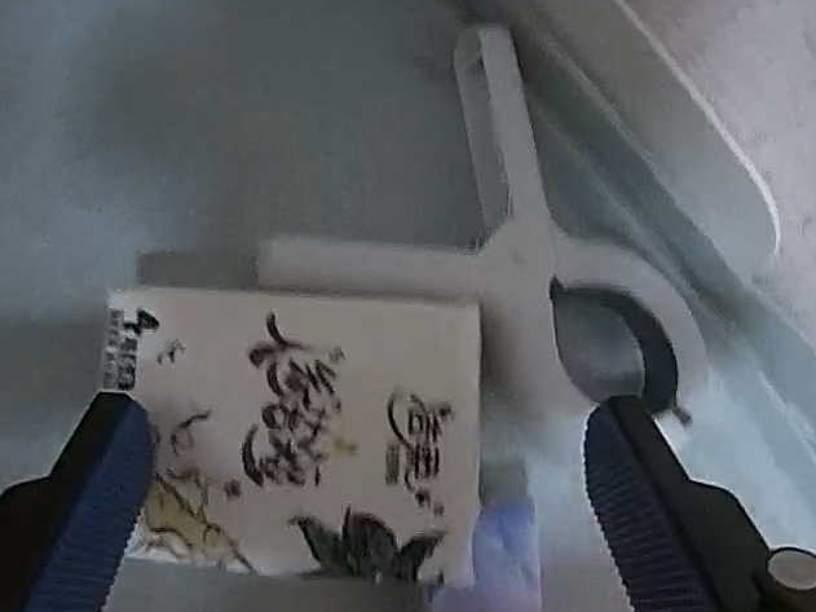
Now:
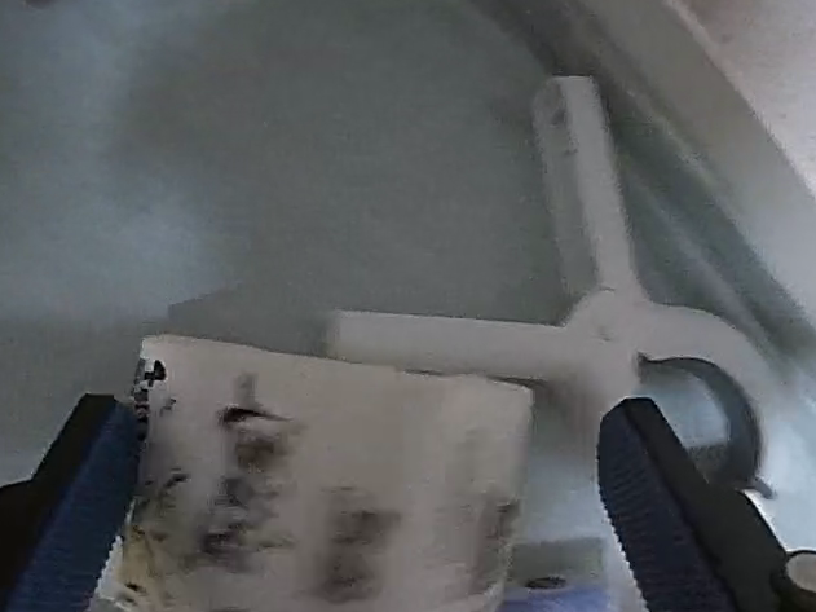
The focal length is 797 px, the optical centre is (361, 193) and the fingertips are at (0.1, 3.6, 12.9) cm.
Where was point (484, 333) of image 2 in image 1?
[404, 258]
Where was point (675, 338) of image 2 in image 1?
[588, 267]
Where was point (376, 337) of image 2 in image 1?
[303, 261]
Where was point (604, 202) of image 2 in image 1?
[518, 139]
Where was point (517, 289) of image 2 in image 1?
[438, 221]
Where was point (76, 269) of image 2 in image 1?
[32, 211]
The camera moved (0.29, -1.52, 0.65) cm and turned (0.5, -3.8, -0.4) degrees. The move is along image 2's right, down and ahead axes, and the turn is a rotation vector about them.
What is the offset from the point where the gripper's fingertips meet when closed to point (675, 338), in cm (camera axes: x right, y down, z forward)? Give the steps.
Match in image 1: (588, 267)
Lens distortion: too large to triangulate
Depth ≈ 14.2 cm
Right of the camera ≈ 6.0 cm
Down from the camera ≈ 2.8 cm
Offset = (right, down, depth) - fingertips = (6.0, 2.8, 14.2) - (0.1, 3.6, 12.9) = (5.9, -0.8, 1.3) cm
If I closed now, would that point be between the fingertips? no
